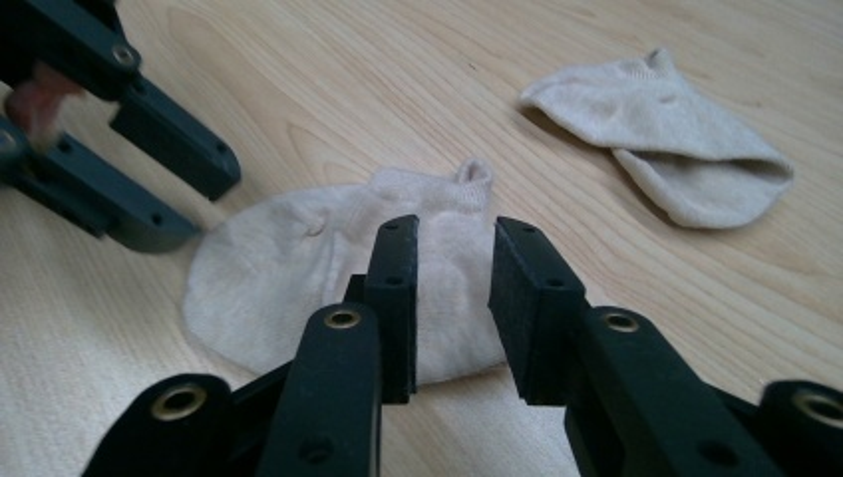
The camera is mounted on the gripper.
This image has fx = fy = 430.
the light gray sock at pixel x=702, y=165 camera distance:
7.5 inches.
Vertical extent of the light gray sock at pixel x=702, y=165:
0.9 inches.
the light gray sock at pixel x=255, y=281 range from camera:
5.8 inches.
